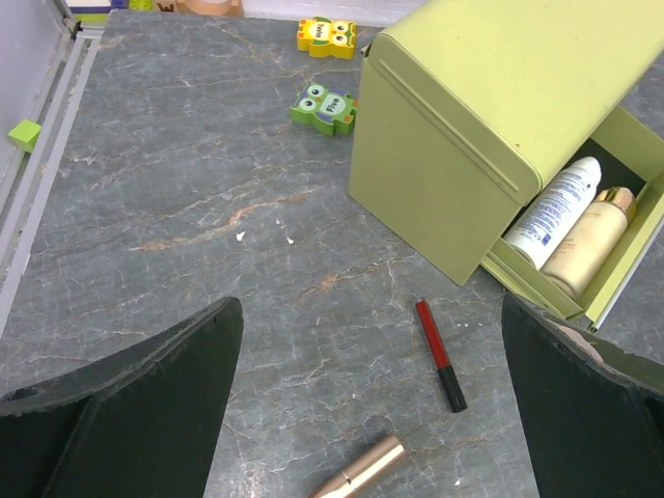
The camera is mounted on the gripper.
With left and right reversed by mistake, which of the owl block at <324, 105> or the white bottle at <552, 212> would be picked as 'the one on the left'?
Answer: the white bottle
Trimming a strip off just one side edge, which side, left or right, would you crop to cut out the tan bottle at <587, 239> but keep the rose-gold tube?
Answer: right
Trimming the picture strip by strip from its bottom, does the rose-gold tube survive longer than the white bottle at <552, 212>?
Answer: no
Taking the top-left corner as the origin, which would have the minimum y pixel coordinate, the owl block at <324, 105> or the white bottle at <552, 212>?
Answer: the owl block
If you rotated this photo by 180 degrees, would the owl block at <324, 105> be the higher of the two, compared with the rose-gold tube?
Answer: no
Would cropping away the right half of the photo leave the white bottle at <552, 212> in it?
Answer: no
